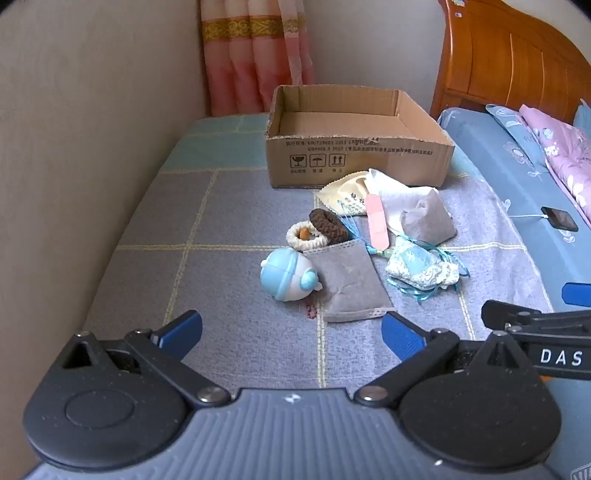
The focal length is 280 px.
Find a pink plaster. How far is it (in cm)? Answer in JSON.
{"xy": [377, 221], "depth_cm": 30.1}
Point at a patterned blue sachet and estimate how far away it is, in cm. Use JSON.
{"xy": [421, 267], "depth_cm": 24.6}
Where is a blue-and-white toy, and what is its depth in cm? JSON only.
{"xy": [286, 275], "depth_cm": 22.3}
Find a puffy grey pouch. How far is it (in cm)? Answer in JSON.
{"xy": [428, 219], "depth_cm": 28.0}
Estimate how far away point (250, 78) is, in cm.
67.6
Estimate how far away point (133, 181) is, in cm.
36.2
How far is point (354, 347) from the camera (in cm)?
22.1
